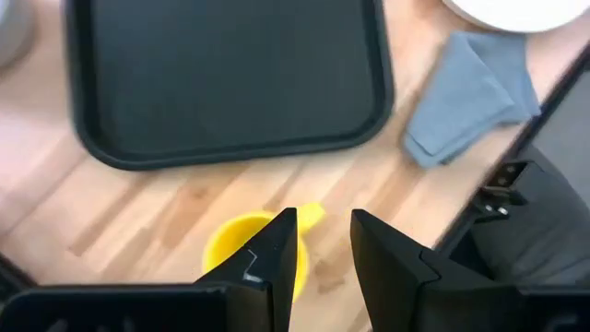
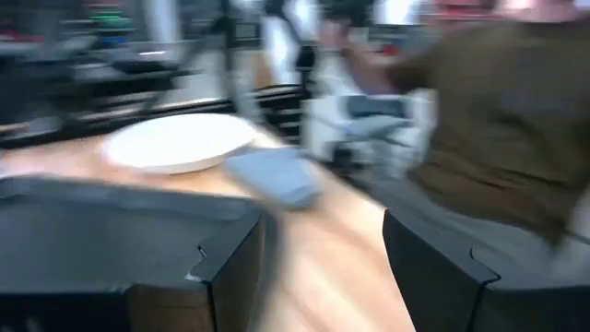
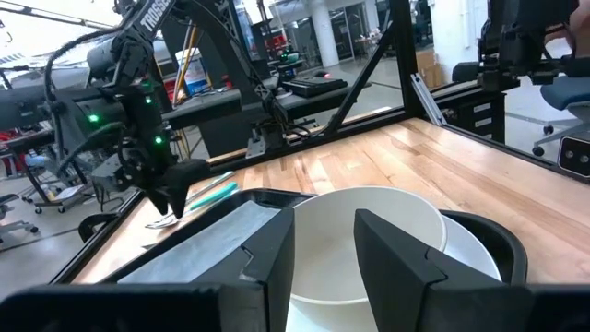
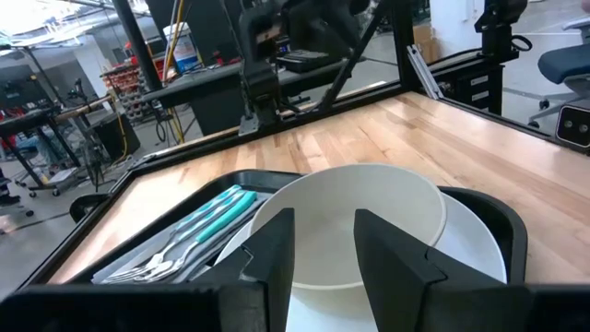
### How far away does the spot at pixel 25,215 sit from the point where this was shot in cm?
313.9 cm.

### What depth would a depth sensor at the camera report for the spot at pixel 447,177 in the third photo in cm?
45.0 cm.

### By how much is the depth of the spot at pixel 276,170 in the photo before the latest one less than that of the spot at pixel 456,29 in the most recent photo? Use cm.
269.8 cm.

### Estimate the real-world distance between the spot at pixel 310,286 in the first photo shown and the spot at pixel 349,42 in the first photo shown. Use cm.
30.5 cm.

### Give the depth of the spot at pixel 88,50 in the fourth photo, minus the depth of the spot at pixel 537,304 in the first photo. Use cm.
407.6 cm.

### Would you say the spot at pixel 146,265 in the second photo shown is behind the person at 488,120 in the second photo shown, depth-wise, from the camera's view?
No.

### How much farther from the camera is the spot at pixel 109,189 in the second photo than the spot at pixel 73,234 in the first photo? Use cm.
8.2 cm.

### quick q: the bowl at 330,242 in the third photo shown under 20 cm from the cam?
No.

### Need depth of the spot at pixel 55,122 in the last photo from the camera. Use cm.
323.8 cm.

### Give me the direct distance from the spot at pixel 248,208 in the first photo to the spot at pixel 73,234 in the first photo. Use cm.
19.3 cm.

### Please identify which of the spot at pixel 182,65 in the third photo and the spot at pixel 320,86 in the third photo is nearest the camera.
The spot at pixel 320,86 in the third photo.

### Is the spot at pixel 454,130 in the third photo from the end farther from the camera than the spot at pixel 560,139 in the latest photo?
Yes.

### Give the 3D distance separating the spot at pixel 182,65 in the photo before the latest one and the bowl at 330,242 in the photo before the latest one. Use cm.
119.1 cm.

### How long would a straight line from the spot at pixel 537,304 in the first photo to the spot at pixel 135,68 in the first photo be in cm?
38.7 cm.

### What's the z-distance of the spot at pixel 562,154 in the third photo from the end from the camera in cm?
56.1 cm.

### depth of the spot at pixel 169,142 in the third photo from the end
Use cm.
60.5 cm.

